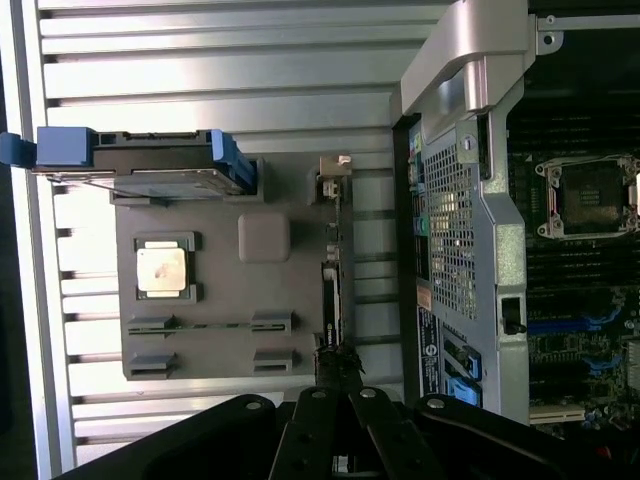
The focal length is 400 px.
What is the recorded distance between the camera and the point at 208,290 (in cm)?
36.3

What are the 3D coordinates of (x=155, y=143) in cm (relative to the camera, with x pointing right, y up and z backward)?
(-8.8, 5.5, -21.2)

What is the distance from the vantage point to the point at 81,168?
0.211 m

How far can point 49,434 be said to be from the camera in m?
0.373

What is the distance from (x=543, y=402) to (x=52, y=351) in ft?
1.523

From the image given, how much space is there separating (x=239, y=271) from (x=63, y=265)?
167 mm

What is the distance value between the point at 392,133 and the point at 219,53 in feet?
0.581

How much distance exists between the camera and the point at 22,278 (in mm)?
366

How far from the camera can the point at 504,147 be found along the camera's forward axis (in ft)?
0.719

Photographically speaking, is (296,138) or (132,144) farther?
(296,138)

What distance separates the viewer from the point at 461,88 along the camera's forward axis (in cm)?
22.6

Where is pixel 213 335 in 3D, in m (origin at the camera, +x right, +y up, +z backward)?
(-0.097, -0.084, -0.363)

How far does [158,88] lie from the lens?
1.194 ft

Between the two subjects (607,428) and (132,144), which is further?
(607,428)

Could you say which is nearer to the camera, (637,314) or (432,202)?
(432,202)

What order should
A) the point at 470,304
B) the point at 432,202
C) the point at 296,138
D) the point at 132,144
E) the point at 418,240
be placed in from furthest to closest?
the point at 296,138
the point at 418,240
the point at 432,202
the point at 470,304
the point at 132,144

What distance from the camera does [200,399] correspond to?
37.3cm

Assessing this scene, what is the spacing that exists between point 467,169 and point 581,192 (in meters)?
0.195

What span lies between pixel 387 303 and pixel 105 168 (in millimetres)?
263

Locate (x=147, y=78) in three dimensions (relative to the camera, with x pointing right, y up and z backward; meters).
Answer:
(-0.160, 0.155, -0.363)

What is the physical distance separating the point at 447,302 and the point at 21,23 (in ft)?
1.471

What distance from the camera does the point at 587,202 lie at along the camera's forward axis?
14.06 inches

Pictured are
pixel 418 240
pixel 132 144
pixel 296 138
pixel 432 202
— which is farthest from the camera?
pixel 296 138
